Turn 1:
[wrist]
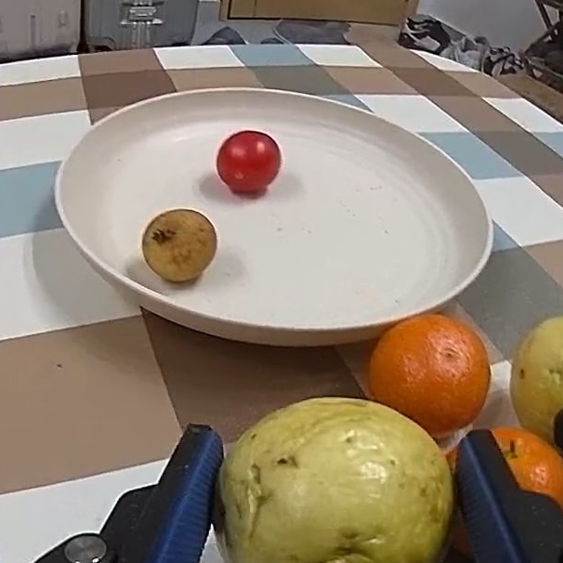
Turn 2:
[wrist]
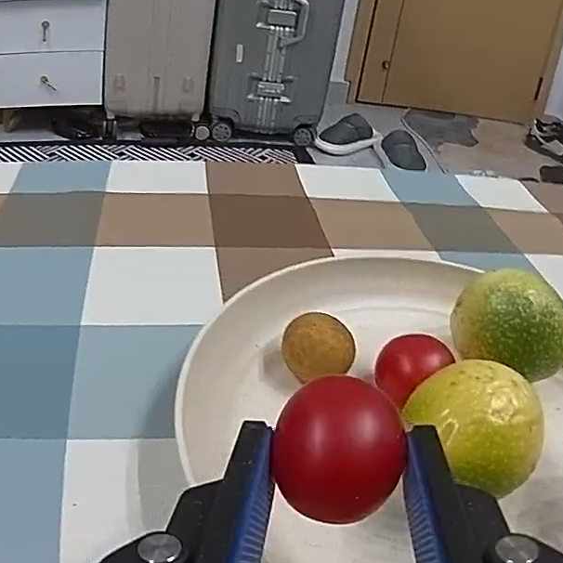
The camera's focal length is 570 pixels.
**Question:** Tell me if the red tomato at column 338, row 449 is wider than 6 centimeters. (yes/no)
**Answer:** No.

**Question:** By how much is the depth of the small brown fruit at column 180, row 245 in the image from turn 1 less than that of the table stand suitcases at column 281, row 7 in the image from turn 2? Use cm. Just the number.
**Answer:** 140

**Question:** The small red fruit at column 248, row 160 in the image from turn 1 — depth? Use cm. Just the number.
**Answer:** 31

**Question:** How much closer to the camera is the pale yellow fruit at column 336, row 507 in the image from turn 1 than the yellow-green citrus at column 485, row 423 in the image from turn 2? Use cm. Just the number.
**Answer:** 10

